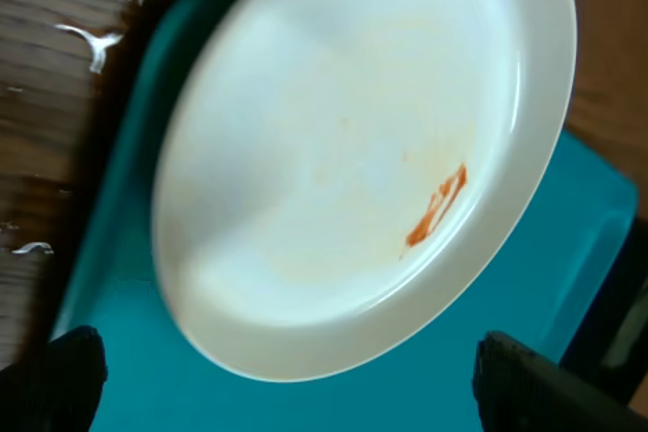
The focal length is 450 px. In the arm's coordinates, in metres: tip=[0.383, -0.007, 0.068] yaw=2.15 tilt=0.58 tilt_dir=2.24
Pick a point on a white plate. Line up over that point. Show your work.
White plate: pixel (378, 83)
Where the gripper would land: (184, 235)
Error right in the image ≈ 0.078 m
Error up in the image ≈ 0.040 m
Image right, in the arm's axes = (cos(yaw), sin(yaw)) = (cos(2.15), sin(2.15)) = (-0.547, 0.837)
Image up, in the arm's axes = (-sin(yaw), cos(yaw)) = (-0.837, -0.547)
Move = error right × image right + error up × image up = 0.078 × (-0.547, 0.837) + 0.040 × (-0.837, -0.547) = (-0.076, 0.043) m
Goal = tip + move = (0.383, -0.007) + (-0.076, 0.043) = (0.307, 0.036) m
Distance to move = √((-0.076)² + 0.043²) = 0.087 m
Lined up already (within 0.02 m)? 0.087 ≥ 0.02, so no
